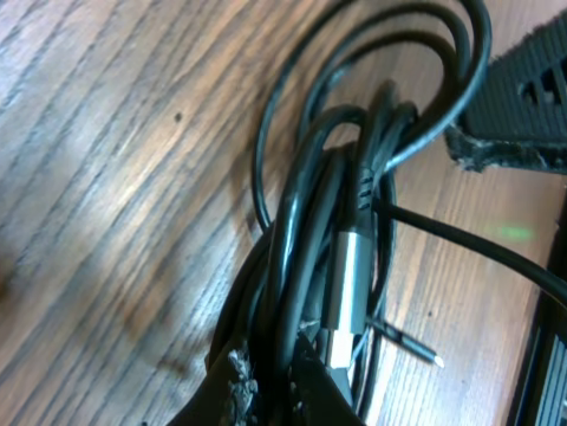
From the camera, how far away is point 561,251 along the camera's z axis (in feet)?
1.20

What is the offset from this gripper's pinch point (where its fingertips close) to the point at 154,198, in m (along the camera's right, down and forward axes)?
(-0.041, -0.039, 0.035)

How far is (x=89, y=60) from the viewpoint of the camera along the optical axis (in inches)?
4.53

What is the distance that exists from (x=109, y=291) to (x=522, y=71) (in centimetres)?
14.0

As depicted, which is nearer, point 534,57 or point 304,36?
point 534,57

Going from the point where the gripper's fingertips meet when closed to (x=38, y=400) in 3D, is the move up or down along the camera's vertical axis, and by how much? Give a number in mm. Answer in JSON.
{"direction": "down", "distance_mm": 21}

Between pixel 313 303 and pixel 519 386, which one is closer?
pixel 313 303

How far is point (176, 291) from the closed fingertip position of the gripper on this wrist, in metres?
0.06

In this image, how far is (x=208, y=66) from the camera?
0.458ft

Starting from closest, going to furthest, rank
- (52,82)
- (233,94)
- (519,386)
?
(52,82) < (233,94) < (519,386)

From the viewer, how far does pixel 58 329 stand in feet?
0.37

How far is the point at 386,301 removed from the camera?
0.21m

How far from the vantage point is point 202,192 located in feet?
0.46

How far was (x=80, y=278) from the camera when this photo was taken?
0.12 metres

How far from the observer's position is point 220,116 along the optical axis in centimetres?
14.4

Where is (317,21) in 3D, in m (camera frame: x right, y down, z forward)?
(0.015, -0.085, 0.172)

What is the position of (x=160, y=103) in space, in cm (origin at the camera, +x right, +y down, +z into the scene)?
(-4.2, -3.7, 12.9)

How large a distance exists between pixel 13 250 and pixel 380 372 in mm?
186

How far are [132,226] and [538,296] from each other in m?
0.37

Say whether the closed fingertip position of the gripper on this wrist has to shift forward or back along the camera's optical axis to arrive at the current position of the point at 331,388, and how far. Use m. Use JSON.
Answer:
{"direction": "back", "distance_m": 0.031}

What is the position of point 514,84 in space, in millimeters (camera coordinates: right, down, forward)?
(65, -36, 109)

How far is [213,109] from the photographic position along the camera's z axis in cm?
14.2

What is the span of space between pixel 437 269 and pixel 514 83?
0.518ft

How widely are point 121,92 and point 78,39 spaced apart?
0.02 meters

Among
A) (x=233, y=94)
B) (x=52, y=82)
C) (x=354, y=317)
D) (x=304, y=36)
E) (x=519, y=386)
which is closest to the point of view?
(x=354, y=317)

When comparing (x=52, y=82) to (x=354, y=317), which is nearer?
(x=354, y=317)

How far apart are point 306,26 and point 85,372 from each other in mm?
158
